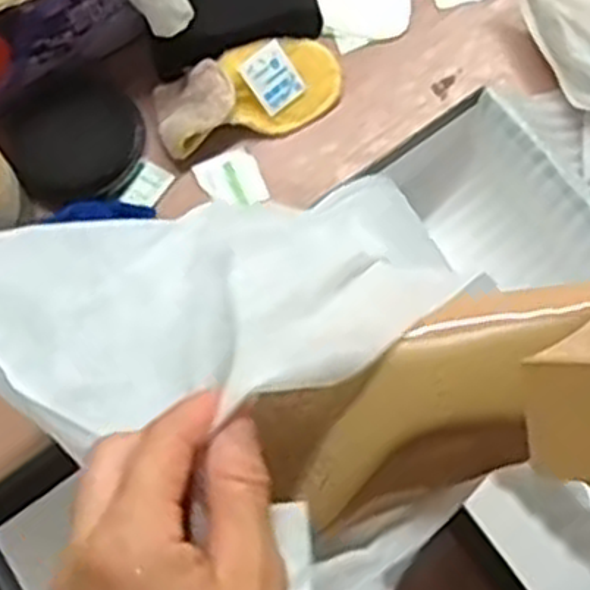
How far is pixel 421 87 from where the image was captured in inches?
28.10

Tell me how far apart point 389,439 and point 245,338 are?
0.064m

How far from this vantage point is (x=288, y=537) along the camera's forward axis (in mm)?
346

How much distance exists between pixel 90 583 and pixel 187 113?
43.7cm

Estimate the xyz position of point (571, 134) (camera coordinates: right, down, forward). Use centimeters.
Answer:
(19.5, -11.3, 67.7)

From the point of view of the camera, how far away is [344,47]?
2.391 ft

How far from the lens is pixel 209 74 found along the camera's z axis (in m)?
0.679

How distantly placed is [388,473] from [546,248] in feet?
0.957

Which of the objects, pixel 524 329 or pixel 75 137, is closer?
pixel 524 329

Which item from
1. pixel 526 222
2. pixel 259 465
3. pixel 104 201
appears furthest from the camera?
pixel 104 201

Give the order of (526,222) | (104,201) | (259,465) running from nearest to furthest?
1. (259,465)
2. (526,222)
3. (104,201)

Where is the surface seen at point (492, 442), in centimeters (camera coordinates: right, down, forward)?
(7.1, 5.2, 36.5)

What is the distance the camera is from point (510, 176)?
2.046ft

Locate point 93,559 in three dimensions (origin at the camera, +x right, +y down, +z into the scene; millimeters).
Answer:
(-57, 74, 299)

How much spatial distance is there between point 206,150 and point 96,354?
0.923 feet

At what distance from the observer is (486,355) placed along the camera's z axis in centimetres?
36.1

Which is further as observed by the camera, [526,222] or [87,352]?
[526,222]

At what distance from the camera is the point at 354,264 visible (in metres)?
0.397

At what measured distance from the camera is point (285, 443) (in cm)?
36.9

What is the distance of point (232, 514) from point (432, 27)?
49.6cm

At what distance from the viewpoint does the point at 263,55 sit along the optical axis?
0.681 metres

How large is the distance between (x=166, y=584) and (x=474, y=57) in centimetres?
52.3
